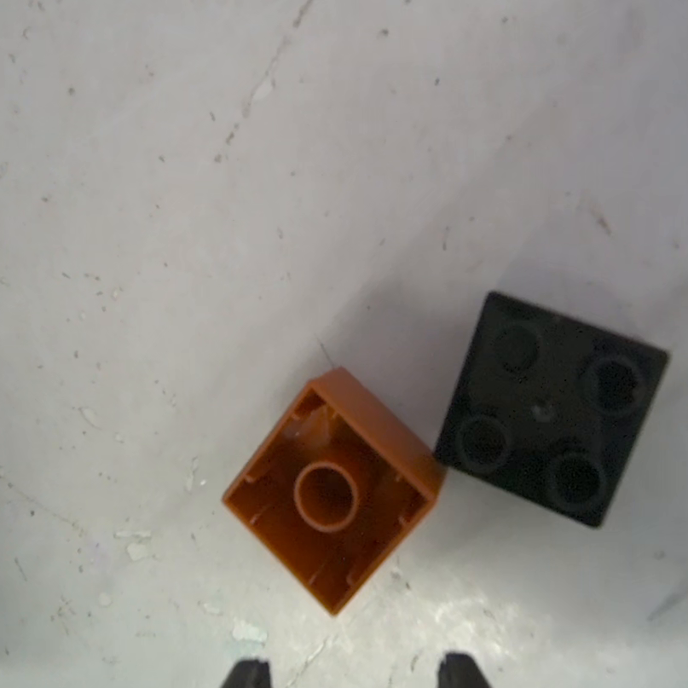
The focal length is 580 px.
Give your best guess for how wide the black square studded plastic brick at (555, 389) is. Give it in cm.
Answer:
about 3.1 centimetres
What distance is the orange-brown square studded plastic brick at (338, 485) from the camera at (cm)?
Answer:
about 11.8 centimetres
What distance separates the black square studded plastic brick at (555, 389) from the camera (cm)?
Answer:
about 10.0 centimetres
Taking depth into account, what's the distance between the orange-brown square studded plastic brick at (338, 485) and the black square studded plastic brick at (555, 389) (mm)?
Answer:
about 46 millimetres
